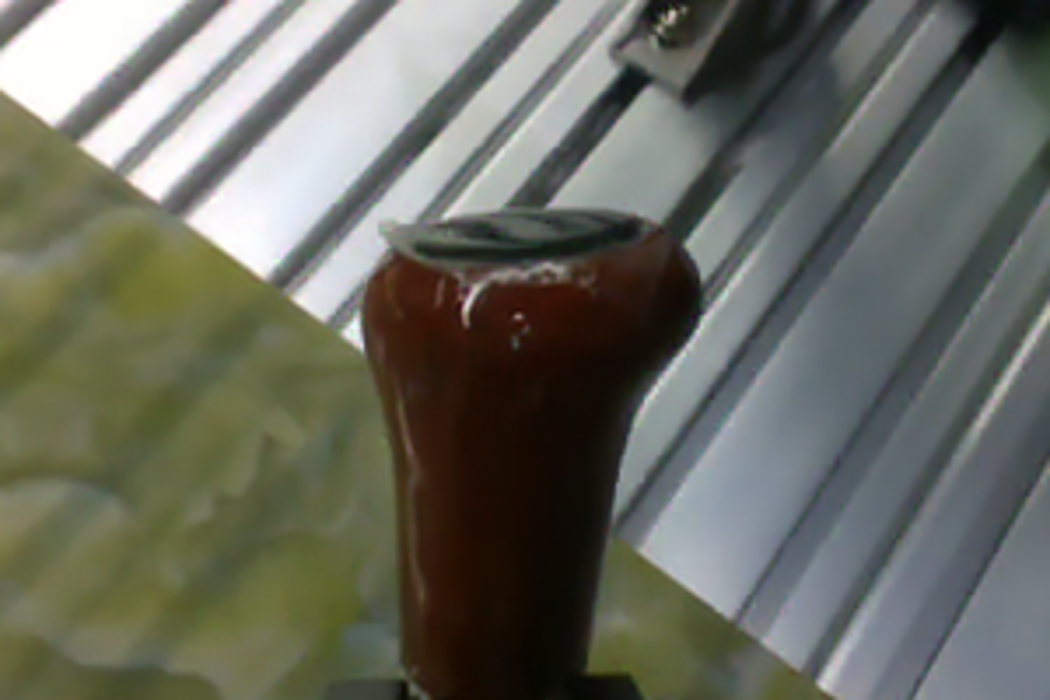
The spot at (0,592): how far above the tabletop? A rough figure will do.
Relative to the tabletop, the height of the spot at (0,592) is 0cm.
